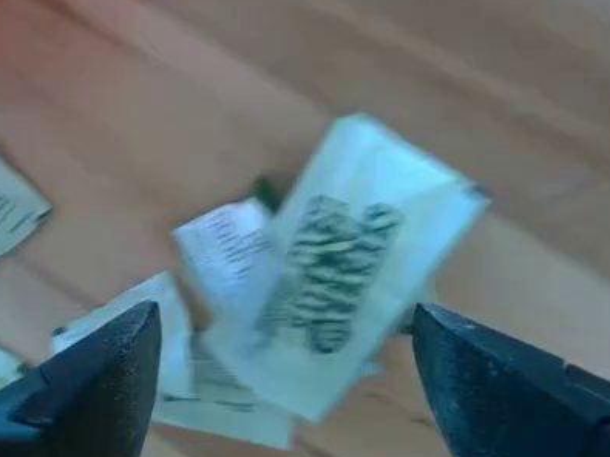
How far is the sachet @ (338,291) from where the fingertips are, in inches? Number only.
0.5
